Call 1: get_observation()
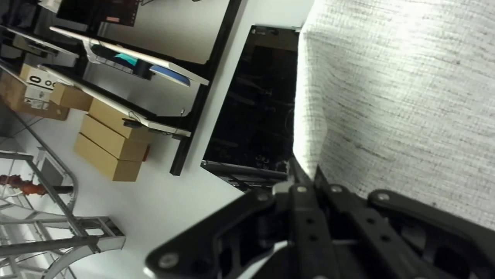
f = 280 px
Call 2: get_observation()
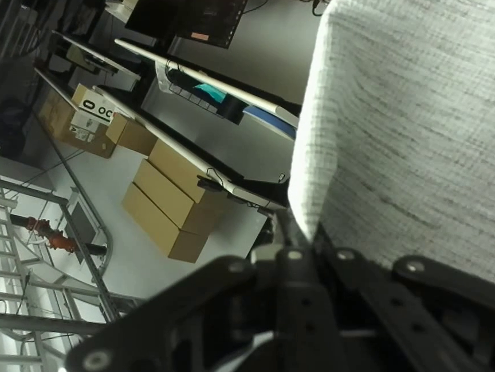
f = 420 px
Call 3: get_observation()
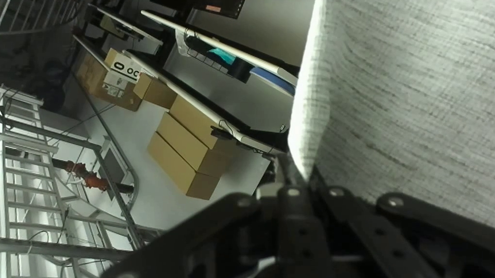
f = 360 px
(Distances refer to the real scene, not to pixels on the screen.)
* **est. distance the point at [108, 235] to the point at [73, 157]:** 4 feet.
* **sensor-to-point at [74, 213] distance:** 7 feet.
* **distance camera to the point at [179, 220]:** 7 feet.
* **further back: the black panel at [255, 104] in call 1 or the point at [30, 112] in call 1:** The point at [30, 112] in call 1.
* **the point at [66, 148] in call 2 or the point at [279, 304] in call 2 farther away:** The point at [66, 148] in call 2.
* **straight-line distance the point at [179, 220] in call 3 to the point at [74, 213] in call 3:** 2 feet.
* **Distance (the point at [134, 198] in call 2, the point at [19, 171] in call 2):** 7 feet.
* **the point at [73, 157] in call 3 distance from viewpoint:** 10 feet.
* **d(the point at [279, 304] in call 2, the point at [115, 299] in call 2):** 7 feet.
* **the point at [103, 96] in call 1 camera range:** 5 feet.
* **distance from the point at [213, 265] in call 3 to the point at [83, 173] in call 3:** 10 feet.
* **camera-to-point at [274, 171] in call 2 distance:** 6 feet.
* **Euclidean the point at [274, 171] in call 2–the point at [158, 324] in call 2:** 6 feet.
